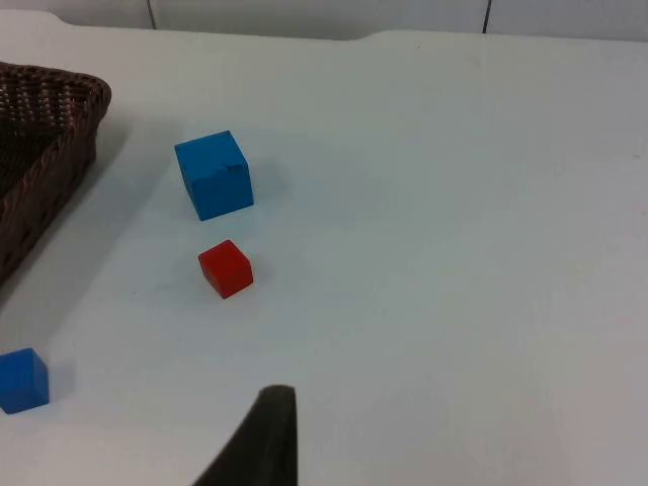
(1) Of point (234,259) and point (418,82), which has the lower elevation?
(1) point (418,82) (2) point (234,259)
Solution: (1)
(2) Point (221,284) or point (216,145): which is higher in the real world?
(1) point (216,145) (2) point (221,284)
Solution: (1)
